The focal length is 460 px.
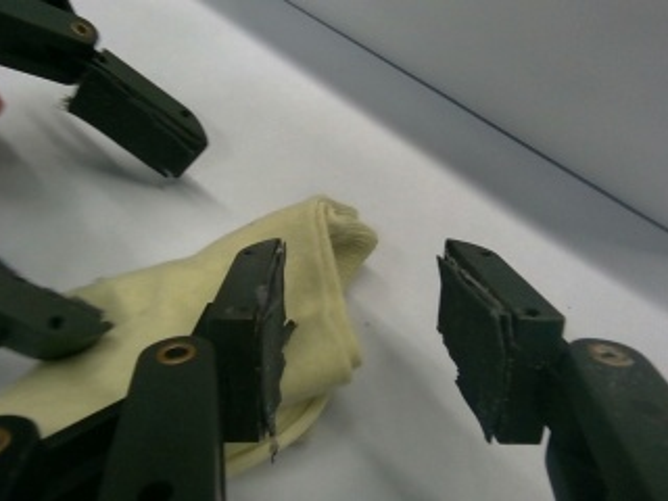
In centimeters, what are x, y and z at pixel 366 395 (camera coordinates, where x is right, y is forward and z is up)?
(0.9, 12.3, -3.9)

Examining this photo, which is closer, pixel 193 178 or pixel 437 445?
pixel 437 445

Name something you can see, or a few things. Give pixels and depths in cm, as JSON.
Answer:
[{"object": "cloth", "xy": [165, 303], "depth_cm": 9.5}]

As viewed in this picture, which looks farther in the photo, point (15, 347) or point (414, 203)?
point (414, 203)

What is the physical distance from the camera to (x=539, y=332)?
7.0cm

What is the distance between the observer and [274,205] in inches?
6.19

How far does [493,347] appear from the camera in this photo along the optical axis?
74 mm

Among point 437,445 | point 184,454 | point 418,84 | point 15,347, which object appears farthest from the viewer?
point 418,84

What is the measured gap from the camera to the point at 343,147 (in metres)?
0.17

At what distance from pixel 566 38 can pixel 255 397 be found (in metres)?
0.13

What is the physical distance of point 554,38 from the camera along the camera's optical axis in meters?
0.13

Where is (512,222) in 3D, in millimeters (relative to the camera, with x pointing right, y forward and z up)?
(60, 153, 9)

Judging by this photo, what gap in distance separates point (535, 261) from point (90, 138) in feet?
0.55

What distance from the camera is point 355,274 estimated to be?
0.14 meters

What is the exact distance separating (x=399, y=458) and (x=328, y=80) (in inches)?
5.82

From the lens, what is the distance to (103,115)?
0.14 metres

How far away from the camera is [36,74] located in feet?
0.42

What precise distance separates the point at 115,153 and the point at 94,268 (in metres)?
0.05
